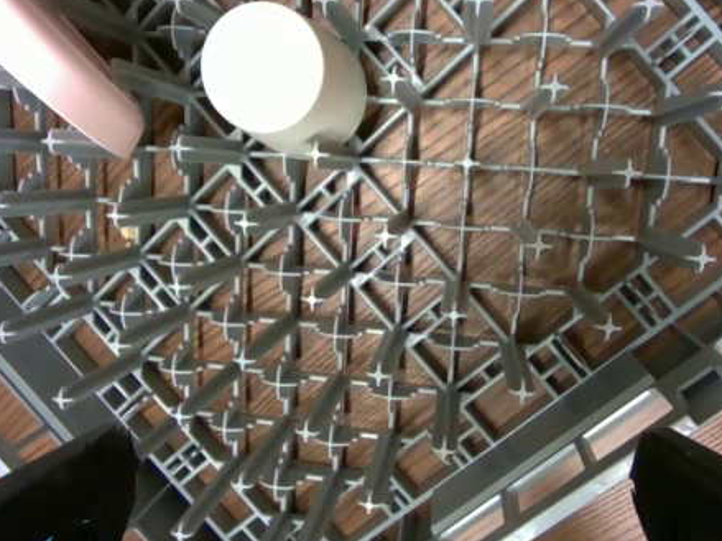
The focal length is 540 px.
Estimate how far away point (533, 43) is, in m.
0.313
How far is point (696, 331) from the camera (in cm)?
30.6
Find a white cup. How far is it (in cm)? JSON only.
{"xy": [283, 81], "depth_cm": 23.9}
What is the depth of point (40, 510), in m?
0.070
